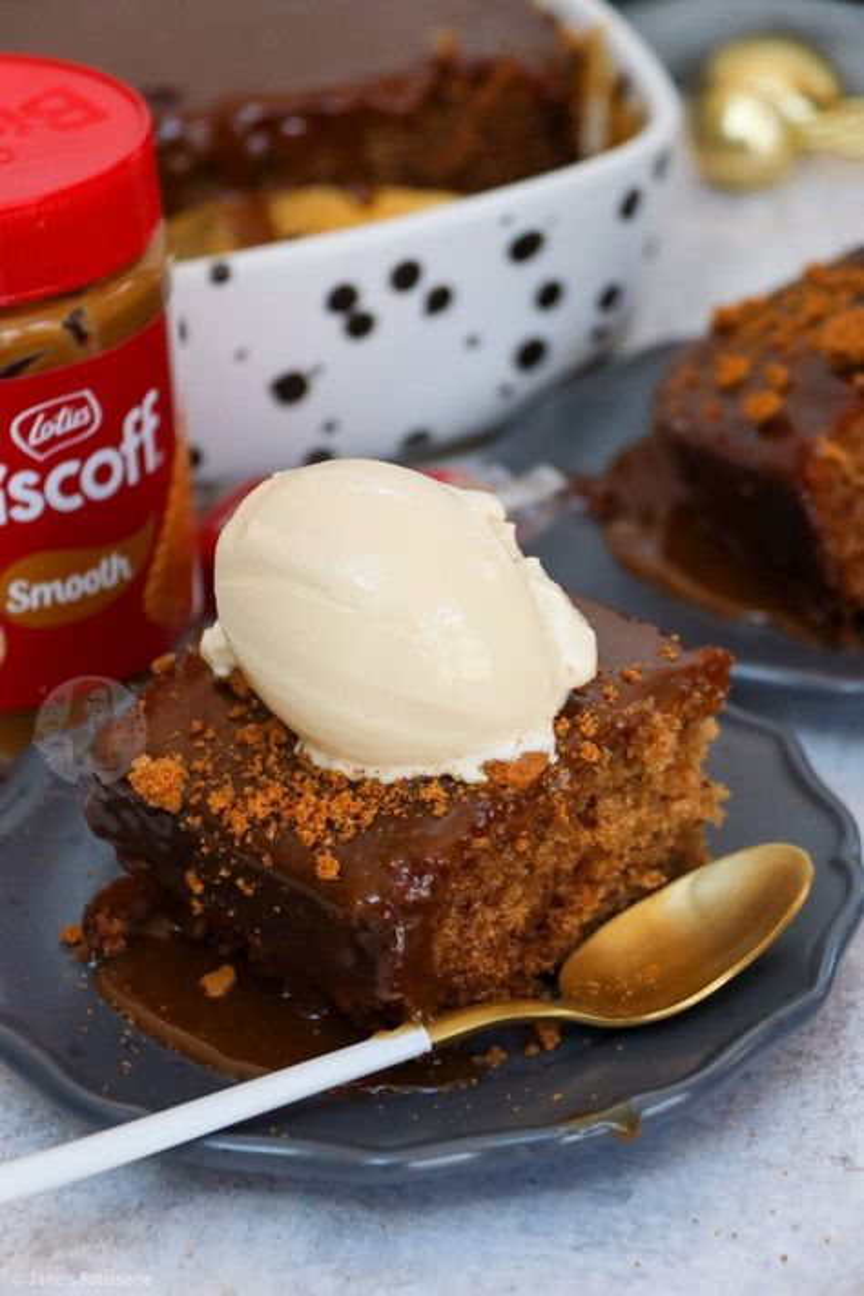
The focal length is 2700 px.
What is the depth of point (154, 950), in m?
0.469
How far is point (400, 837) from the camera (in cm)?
43.2
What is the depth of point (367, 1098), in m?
0.437
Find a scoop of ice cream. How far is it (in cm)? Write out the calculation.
Location: (394, 620)
Edge pixels: (219, 540), (562, 700)
Apparent size = √((562 - 219)² + (700 - 540)²) = 378 px
Physical size ≈ 6.2 cm
Depth = focal length × physical size / apparent size = 2700 × 6.2 / 378 = 44.3 cm
